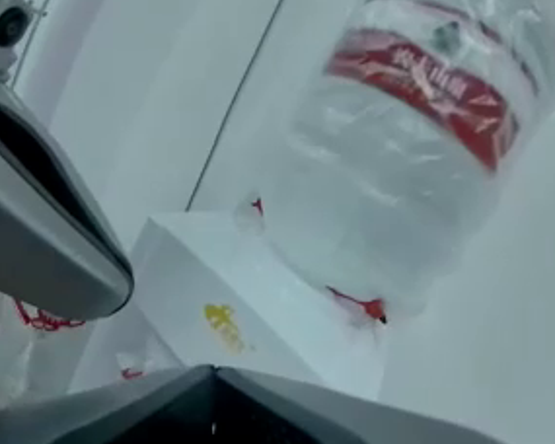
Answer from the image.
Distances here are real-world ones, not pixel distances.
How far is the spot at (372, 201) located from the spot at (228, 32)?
~0.530 meters

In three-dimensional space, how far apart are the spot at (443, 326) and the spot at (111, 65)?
Just about 0.814 meters.

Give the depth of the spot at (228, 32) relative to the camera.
Its depth is about 0.566 meters.

